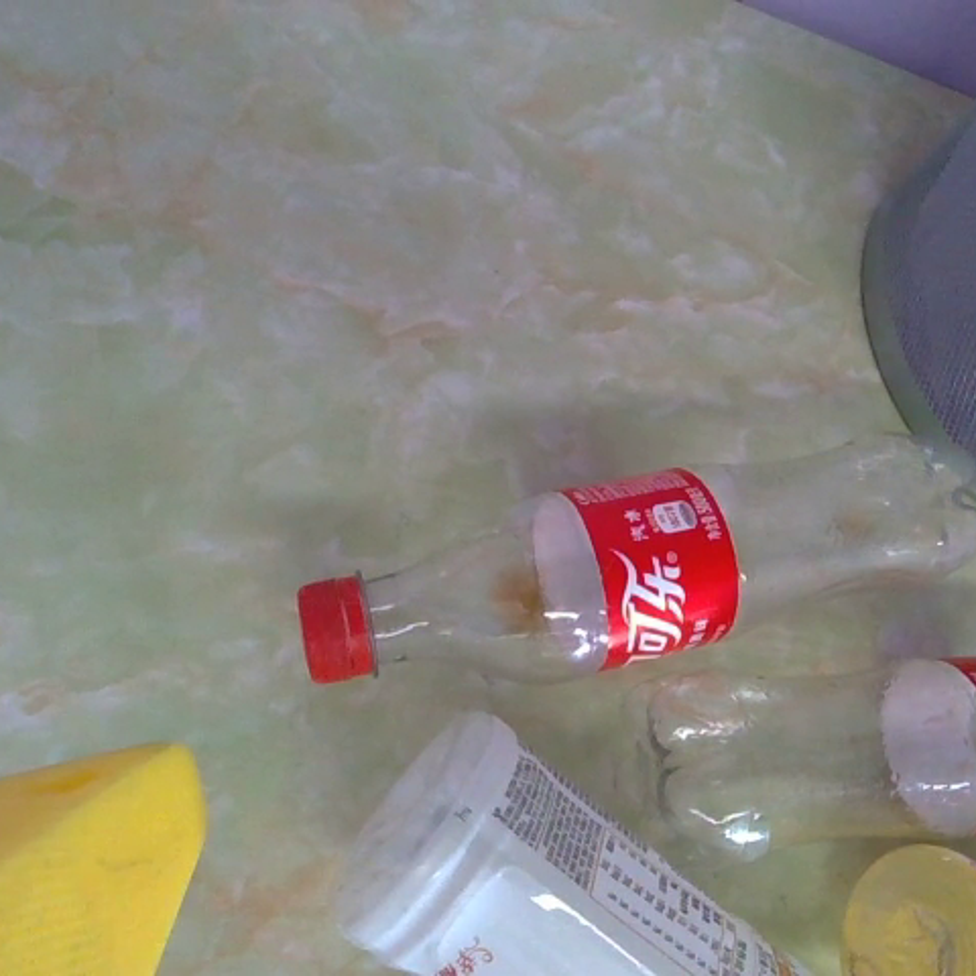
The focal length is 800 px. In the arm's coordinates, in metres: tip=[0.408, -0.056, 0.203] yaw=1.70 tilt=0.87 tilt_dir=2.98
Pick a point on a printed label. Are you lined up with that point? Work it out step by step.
Printed label: pixel (657, 527)
Where the gripper would land if lowered straight down: (430, 738)
Gap right in the picture ≈ 0.061 m
Gap up in the picture ≈ 0.063 m
Picture right, in the arm's axes = (cos(yaw), sin(yaw)) = (cos(1.70), sin(1.70)) = (-0.129, 0.992)
Picture up, in the arm's axes = (-sin(yaw), cos(yaw)) = (-0.992, -0.129)
Move = gap right × picture right + gap up × picture up = 0.061 × (-0.129, 0.992) + 0.063 × (-0.992, -0.129) = (-0.070, 0.052) m
Goal = tip + move = (0.408, -0.056) + (-0.070, 0.052) = (0.338, -0.004) m
Length of the move = √((-0.070)² + 0.052²) = 0.087 m
Lined up (within 0.02 m)? 0.087 ≥ 0.02, so no
